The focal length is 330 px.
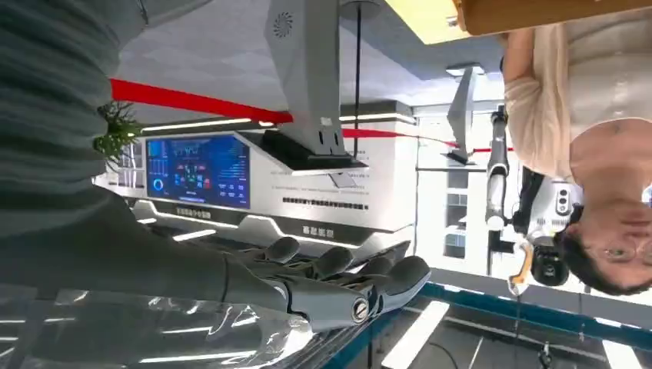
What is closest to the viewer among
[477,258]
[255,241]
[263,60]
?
[263,60]

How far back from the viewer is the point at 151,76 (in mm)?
3763

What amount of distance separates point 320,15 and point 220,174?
583.4 centimetres

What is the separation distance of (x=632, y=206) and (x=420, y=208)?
4.748m

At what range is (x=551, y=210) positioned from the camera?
160.0 centimetres

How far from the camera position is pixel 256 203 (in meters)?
6.440

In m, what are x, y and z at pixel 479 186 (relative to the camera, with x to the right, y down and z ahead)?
(2.262, 0.001, 4.924)

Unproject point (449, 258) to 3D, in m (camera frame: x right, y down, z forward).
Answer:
(1.922, 1.136, 5.211)

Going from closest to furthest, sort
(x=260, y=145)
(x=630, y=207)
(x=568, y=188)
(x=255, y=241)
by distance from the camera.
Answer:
(x=630, y=207)
(x=260, y=145)
(x=568, y=188)
(x=255, y=241)

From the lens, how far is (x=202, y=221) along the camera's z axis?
6.950 m

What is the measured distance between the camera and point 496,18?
291 mm

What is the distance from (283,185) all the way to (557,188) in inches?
191.33

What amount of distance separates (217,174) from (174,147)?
1.175 m

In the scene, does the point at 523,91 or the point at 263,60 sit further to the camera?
the point at 263,60

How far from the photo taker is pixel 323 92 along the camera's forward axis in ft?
4.044

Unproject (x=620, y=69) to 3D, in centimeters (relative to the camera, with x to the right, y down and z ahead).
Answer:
(66.5, -26.4, 74.6)

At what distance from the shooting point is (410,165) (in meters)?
5.314

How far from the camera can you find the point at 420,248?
213.20 inches

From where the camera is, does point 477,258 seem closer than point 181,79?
No

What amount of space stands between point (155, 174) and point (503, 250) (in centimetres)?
687.0

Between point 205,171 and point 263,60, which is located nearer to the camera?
point 263,60

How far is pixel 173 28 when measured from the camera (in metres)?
2.492

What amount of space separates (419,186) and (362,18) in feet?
11.697
